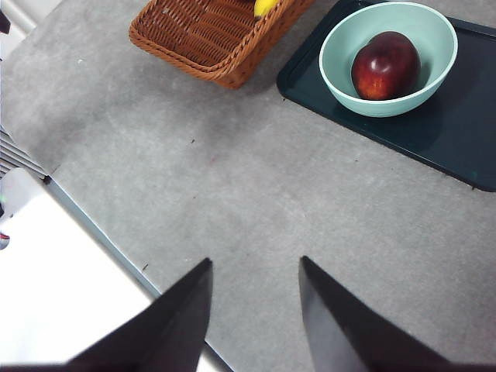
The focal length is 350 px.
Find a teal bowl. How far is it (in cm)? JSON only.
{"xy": [340, 78], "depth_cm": 37.2}
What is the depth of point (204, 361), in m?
0.319
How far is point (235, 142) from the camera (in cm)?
41.0
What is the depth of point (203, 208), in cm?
38.6
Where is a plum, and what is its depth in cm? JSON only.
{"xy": [386, 65], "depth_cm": 32.0}
